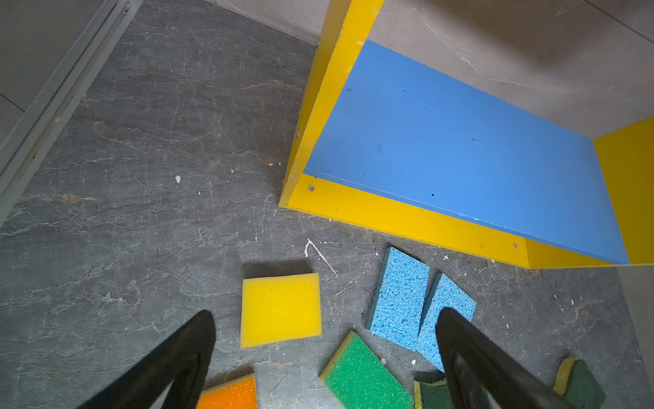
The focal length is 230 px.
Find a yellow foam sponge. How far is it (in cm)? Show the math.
Position in the image: (280, 314)
Edges: (241, 313), (320, 306)
Span in pixels = sqrt((320 - 241)**2 + (313 - 306)**2) = 79 px
Physical span ~ 9.6 cm
Depth = focal length * physical span / span in pixels = 230 * 9.6 / 79 = 27.9 cm
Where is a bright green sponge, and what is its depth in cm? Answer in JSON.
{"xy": [359, 381], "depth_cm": 29.6}
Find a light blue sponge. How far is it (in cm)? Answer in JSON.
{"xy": [396, 311], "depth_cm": 34.3}
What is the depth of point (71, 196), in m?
0.282
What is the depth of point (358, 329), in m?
0.335
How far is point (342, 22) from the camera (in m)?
0.101
